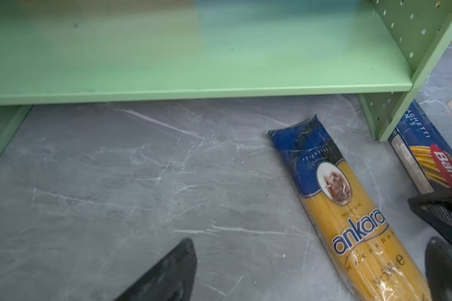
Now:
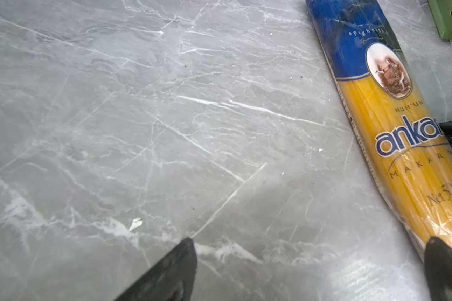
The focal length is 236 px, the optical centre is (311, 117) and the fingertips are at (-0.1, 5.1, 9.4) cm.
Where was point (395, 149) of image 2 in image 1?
[346, 248]
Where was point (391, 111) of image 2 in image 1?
[340, 217]
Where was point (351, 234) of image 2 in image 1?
out of view
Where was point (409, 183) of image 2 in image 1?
[360, 273]
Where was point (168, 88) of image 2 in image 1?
[166, 225]
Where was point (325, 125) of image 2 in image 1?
[287, 233]
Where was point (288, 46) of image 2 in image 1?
[256, 170]
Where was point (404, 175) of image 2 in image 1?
[355, 267]
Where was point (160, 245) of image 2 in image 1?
out of view
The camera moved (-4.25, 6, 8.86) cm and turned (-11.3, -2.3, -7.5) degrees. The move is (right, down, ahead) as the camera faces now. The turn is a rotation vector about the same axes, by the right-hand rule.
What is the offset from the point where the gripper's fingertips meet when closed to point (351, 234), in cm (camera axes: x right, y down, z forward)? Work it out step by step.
Same point in image 1: out of view, so can't triangulate
Depth by eye ≈ 17.6 cm
Right of the camera ≈ 3.0 cm
Down from the camera ≈ 8.2 cm
From the fingertips = (right, down, depth) - fingertips = (3.0, 8.2, 17.6) - (-0.1, 5.1, 9.4) = (3.1, 3.1, 8.2) cm
Between the fingers? no
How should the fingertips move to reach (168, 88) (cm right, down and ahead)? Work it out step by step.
Same point in image 1: (166, 225)
Lens distortion: small, but non-square pixels can throw off triangulation
Depth by eye ≈ 19.7 cm
Right of the camera = (x - centre x) * depth / focal length = (168 - 311) * 19.7 / 236 = -11.9 cm
Down from the camera = (y - centre y) * depth / focal length = (88 - 117) * 19.7 / 236 = -2.4 cm
From the fingertips = (right, down, depth) - fingertips = (-11.9, -2.4, 19.7) - (-0.1, 5.1, 9.4) = (-11.8, -7.5, 10.3) cm
Between the fingers? no
